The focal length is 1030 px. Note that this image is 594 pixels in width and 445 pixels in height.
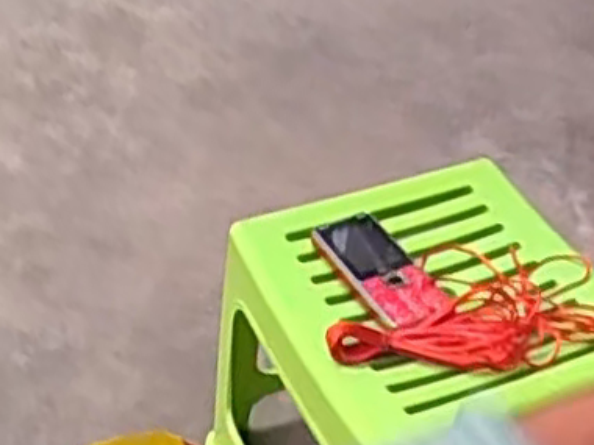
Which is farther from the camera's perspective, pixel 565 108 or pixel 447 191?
pixel 565 108

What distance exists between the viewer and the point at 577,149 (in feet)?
4.170

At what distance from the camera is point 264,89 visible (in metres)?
1.442

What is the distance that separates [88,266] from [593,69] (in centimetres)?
71.6

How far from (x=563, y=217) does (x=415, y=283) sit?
513 mm

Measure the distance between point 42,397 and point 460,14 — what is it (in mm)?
800

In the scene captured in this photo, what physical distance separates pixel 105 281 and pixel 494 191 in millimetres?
500

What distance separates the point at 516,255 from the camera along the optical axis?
0.784 metres

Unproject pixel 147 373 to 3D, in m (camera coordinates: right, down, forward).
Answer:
(-0.153, 0.156, 1.066)

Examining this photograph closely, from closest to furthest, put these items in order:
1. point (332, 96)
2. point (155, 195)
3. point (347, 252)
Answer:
point (347, 252) → point (155, 195) → point (332, 96)

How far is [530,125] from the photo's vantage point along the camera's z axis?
129.1cm

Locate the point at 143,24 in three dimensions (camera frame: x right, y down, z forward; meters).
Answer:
(-0.234, -0.302, 1.577)

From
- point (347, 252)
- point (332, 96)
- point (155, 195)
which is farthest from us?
point (332, 96)

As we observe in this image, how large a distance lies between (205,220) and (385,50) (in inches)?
16.42

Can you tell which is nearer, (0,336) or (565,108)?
(0,336)

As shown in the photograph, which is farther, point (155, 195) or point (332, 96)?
point (332, 96)

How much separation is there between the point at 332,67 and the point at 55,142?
0.400 m

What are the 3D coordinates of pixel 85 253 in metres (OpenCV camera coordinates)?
(-0.238, 0.035, 1.173)

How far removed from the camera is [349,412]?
0.668 metres

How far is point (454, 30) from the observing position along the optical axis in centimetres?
143.8

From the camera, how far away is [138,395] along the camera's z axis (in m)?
1.054

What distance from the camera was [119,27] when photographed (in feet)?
5.143

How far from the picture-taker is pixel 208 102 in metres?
1.412
